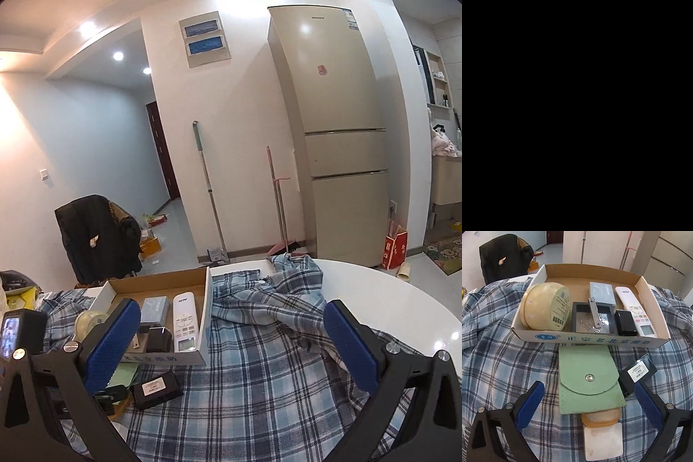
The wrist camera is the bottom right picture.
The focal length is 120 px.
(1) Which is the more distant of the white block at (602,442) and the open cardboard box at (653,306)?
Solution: Given the white block at (602,442) and the open cardboard box at (653,306), the farther one from the lens is the open cardboard box.
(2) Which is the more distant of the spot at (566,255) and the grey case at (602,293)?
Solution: Given the spot at (566,255) and the grey case at (602,293), the farther one from the lens is the spot at (566,255).
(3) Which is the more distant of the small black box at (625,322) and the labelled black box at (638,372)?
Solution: Given the small black box at (625,322) and the labelled black box at (638,372), the farther one from the lens is the small black box.
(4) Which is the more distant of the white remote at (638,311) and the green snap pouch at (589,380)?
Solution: Given the white remote at (638,311) and the green snap pouch at (589,380), the farther one from the lens is the white remote.
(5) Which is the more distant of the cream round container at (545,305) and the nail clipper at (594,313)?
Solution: Given the cream round container at (545,305) and the nail clipper at (594,313), the farther one from the lens is the nail clipper.
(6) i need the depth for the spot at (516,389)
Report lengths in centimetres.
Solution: The spot at (516,389) sits 13.8 centimetres from the camera.
